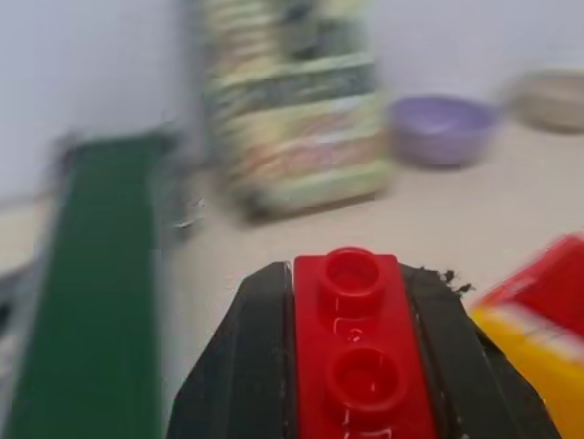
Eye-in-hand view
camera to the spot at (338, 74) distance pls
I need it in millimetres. 548 millimetres
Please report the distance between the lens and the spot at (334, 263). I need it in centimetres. 7.7 centimetres
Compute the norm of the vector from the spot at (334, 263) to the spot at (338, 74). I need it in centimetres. 49.9 centimetres
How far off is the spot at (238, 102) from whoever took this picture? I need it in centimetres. 51.5 centimetres
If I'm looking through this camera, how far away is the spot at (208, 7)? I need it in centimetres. 49.4 centimetres
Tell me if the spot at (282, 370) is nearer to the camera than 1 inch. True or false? false
